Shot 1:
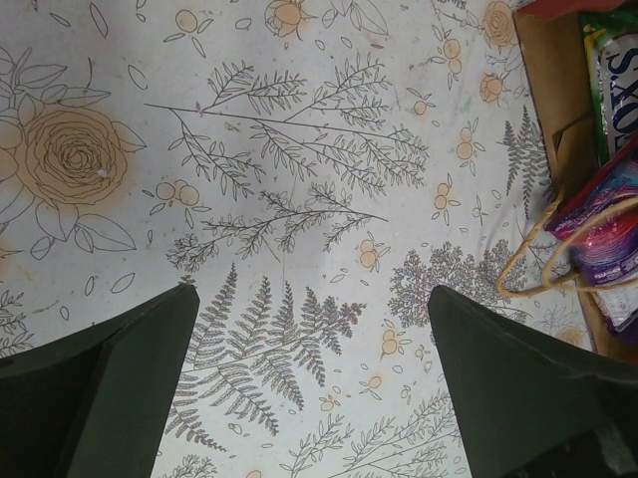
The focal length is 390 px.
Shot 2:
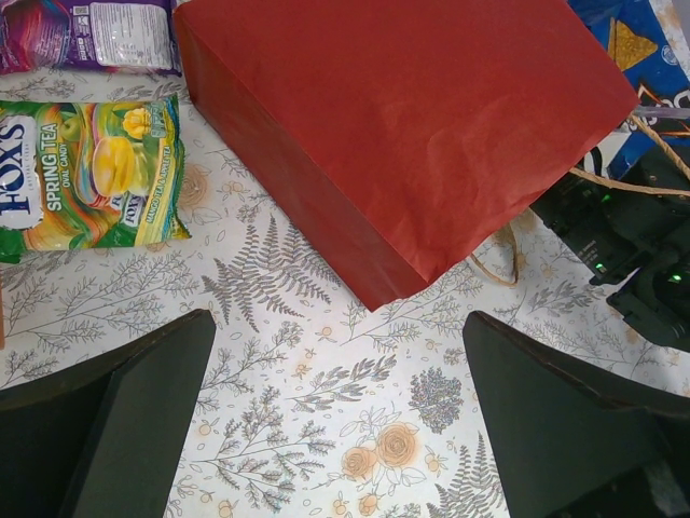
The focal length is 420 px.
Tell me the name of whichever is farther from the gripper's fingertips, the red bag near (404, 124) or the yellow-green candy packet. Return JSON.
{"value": "yellow-green candy packet"}
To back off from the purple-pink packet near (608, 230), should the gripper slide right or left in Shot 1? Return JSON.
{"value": "left"}
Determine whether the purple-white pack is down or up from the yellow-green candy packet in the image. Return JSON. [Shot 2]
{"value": "up"}
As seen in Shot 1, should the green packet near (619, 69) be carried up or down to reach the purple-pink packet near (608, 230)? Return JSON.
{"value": "down"}
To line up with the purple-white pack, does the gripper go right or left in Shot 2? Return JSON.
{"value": "left"}
